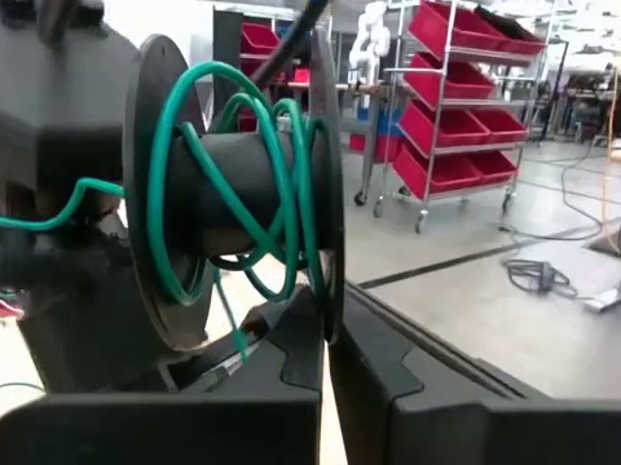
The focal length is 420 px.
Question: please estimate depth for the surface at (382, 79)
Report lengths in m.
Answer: ~3.334 meters

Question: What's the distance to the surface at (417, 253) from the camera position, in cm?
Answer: ~270.6 centimeters

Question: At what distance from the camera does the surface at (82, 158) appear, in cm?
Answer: ~13.7 centimeters

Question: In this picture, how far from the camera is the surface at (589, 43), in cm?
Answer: ~491.4 centimeters

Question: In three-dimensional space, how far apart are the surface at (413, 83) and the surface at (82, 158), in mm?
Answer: ~3114 millimeters

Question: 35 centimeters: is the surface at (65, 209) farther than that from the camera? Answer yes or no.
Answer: No

